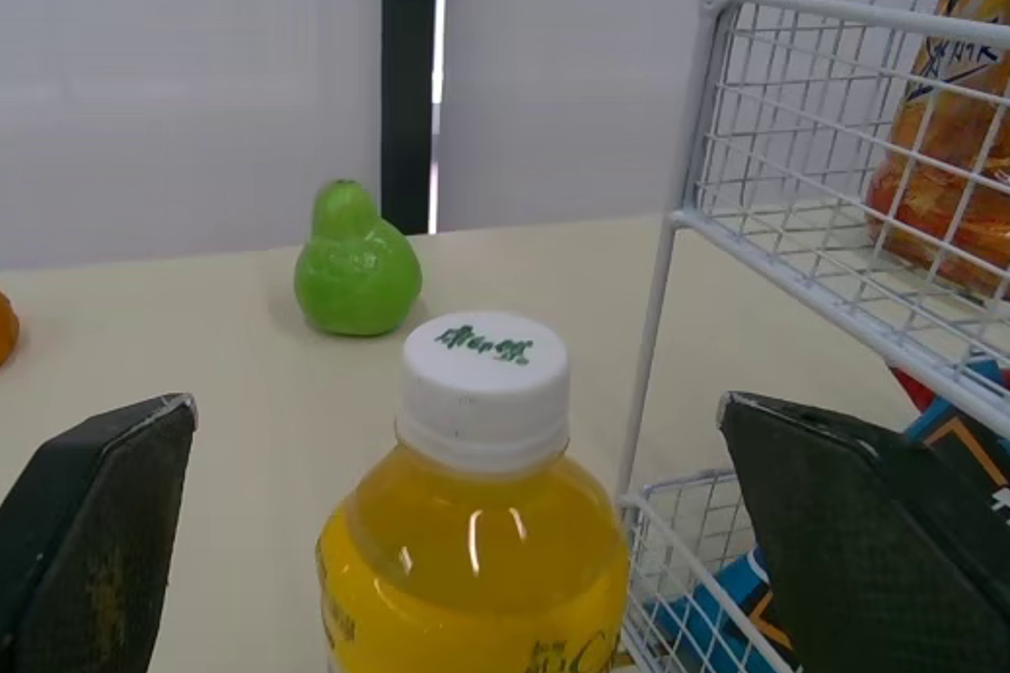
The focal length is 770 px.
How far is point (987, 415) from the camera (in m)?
0.12
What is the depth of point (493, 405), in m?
0.12
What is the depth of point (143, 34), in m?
0.59
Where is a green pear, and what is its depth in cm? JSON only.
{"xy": [357, 259], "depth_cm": 42.7}
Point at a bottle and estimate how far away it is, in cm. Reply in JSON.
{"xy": [477, 596], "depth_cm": 12.9}
